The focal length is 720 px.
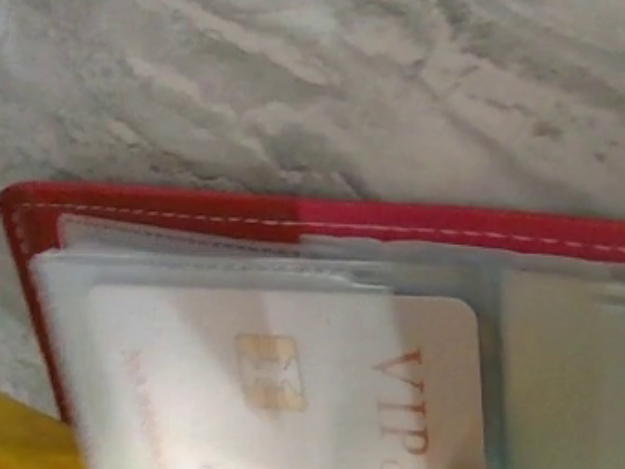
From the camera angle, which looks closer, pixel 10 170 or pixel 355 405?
pixel 355 405

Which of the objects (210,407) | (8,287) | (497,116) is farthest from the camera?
(8,287)

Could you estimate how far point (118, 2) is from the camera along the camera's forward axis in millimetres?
102

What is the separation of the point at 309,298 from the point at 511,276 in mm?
26

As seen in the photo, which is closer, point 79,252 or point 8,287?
point 79,252

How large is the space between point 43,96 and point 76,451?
5.9 centimetres

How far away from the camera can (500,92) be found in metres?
0.078

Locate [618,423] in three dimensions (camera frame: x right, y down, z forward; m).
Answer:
(0.035, 0.022, 0.080)

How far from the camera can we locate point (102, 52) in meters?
0.107

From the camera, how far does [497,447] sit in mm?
88

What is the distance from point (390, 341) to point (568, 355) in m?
0.022

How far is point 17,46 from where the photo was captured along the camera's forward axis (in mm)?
116

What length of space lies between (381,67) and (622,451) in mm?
53

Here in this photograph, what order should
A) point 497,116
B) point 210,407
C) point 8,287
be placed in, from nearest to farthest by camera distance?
point 497,116
point 210,407
point 8,287

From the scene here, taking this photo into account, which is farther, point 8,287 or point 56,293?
point 8,287

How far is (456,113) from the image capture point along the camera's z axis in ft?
0.267

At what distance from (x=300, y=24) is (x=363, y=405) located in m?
0.049

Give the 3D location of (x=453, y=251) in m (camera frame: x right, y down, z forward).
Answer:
(0.017, 0.002, 0.085)

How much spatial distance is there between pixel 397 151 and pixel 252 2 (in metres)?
0.026

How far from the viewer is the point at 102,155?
4.53 inches

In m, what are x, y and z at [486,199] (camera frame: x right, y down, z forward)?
(0.020, -0.004, 0.083)

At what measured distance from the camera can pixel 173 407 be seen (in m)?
0.113

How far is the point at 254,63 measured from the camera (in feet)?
0.308
